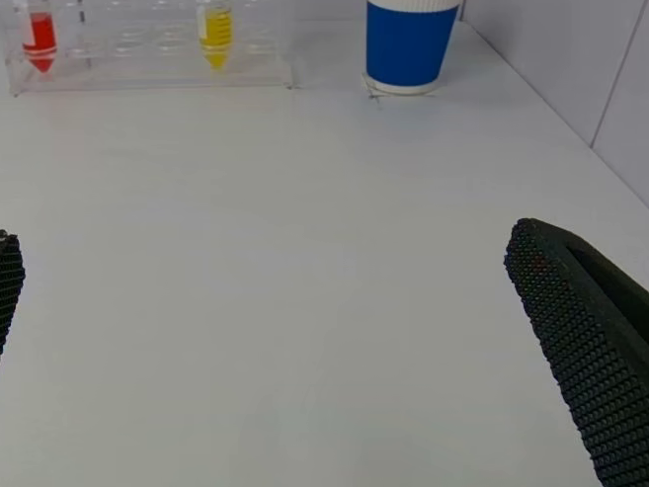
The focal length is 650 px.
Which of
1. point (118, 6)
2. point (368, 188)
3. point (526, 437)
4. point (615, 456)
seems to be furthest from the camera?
point (118, 6)

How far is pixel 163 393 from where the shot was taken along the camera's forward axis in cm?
27.2

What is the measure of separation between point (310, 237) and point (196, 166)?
109 millimetres

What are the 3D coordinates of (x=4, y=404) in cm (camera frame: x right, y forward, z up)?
(-13.8, 25.7, -7.0)

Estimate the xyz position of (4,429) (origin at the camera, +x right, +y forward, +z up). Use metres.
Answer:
(-0.133, 0.247, -0.077)

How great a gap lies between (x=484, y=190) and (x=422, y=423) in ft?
0.655

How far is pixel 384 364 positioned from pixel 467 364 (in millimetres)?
37

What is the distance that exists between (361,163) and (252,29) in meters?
0.186

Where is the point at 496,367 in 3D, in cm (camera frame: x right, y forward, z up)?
(7.6, 30.4, -5.6)

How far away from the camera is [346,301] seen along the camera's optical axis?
332 mm

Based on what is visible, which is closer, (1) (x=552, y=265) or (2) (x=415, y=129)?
(1) (x=552, y=265)

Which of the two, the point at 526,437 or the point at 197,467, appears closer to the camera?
the point at 197,467

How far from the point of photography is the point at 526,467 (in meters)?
0.261

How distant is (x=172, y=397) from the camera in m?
0.270

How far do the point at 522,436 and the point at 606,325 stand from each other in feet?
0.618

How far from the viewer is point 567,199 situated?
1.411ft

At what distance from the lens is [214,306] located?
321 millimetres

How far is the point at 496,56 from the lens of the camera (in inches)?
24.66

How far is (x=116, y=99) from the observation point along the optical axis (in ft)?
1.684

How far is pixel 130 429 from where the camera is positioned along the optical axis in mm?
254

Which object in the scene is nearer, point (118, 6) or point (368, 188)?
point (368, 188)

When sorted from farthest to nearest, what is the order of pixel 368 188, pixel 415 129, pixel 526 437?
pixel 415 129
pixel 368 188
pixel 526 437

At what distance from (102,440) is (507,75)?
18.75 inches
